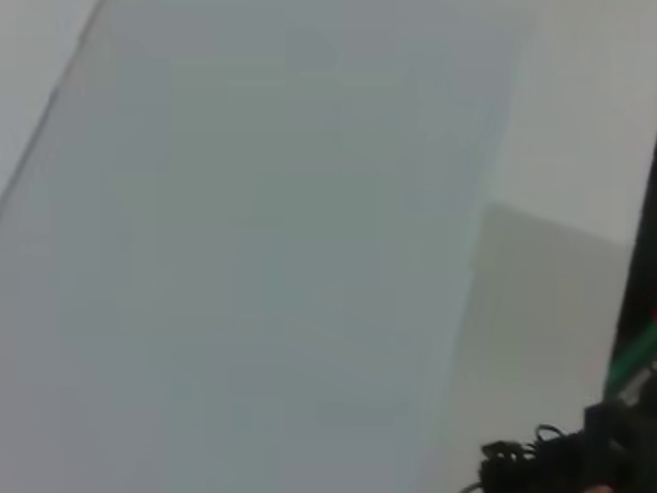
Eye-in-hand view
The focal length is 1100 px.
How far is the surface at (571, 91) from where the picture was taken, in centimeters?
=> 206.0
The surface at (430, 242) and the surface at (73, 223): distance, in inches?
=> 11.4
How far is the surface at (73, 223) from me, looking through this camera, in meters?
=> 0.875
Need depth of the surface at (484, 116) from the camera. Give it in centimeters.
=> 95.8
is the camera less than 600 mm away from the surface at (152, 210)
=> No.
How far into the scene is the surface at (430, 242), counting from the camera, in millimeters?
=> 904
